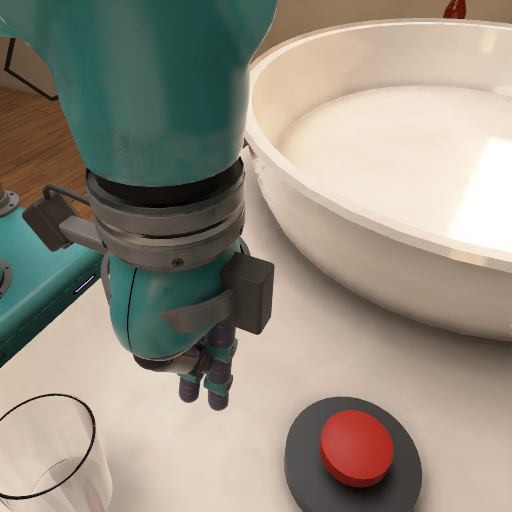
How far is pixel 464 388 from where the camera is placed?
0.43 m

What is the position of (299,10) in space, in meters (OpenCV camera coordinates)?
(0.213, -1.201, 2.163)

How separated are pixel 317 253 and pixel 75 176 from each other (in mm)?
2185

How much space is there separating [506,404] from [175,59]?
444 millimetres

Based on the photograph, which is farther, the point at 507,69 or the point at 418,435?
the point at 507,69

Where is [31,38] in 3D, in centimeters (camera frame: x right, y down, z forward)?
(-6.2, -6.0, 12.2)

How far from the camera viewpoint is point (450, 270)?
1.300 ft

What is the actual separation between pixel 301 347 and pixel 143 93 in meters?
0.38

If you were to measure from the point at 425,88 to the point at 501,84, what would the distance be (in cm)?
17.0

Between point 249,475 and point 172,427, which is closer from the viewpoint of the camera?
point 249,475

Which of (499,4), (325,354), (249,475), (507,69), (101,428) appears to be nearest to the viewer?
(249,475)

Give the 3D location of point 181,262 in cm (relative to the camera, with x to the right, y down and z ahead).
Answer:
(-2.7, 0.2, 15.9)

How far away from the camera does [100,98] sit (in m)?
0.12

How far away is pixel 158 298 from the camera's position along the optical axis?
0.555 ft

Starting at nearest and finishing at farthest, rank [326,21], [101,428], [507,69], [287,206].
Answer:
[101,428] < [287,206] < [507,69] < [326,21]

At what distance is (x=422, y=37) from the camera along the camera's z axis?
1031 millimetres

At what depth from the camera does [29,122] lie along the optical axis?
2905mm

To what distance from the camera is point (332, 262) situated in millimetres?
502

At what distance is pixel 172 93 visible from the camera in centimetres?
12.0

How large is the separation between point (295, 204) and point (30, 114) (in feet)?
10.16

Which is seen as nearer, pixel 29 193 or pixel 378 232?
pixel 378 232

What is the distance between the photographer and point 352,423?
1.164ft

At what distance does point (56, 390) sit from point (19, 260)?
0.31m
